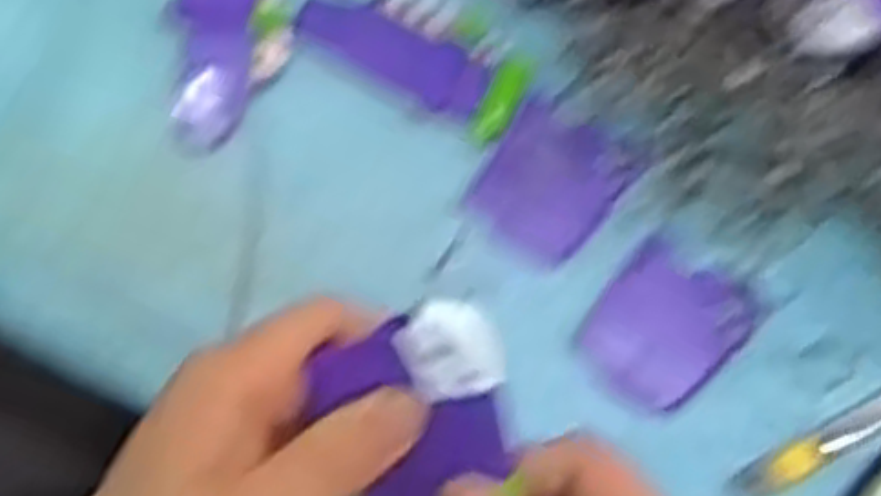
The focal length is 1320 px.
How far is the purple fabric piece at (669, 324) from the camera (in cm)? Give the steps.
Opposite edges: (716, 272), (617, 394)
Real size ≈ 5.8 cm
Apparent size = √((716 − 617)² + (394 − 272)²) = 157 px
Depth = focal length × real size / apparent size = 1320 × 5.8 / 157 = 48.8 cm
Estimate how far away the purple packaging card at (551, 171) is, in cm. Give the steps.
Opposite edges: (592, 125), (512, 246)
Real size ≈ 5.4 cm
Apparent size = √((592 − 512)² + (246 − 125)²) = 145 px
Depth = focal length × real size / apparent size = 1320 × 5.4 / 145 = 49.2 cm
